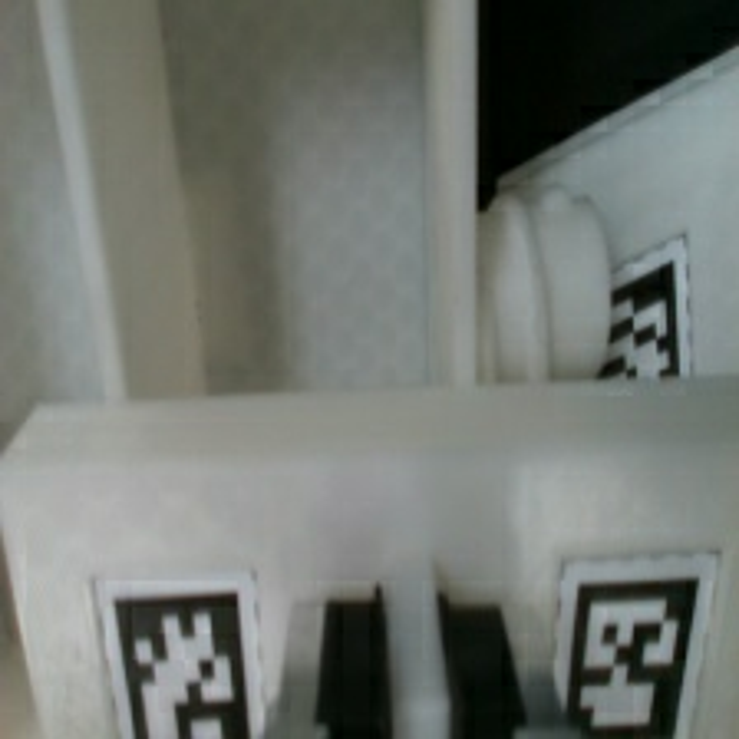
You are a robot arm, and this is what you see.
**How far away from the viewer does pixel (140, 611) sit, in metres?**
0.072 m.

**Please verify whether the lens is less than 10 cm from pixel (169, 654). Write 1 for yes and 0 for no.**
1

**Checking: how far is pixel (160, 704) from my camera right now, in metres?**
0.075 m.

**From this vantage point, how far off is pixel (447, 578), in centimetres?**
7.2 cm.

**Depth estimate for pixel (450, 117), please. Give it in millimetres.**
78 mm.

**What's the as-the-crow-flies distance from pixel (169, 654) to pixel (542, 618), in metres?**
0.052 m.

